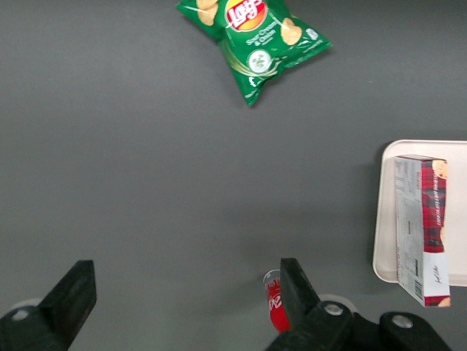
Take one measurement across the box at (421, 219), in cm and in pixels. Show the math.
Actual size: about 23.6 cm
Opposite edges: (420, 156), (424, 305)
Apparent size = sqrt((424 - 420)^2 + (305 - 156)^2) = 149 px
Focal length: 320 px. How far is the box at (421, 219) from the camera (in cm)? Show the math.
Distance = focal length * actual size / apparent size = 320 * 23.6 / 149 = 50.7 cm
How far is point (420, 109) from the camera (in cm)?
56.2
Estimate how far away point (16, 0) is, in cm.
58.6
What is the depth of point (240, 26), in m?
0.498
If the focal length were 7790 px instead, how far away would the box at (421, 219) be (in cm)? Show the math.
Distance = focal length * actual size / apparent size = 7790 * 23.6 / 149 = 1233.9 cm
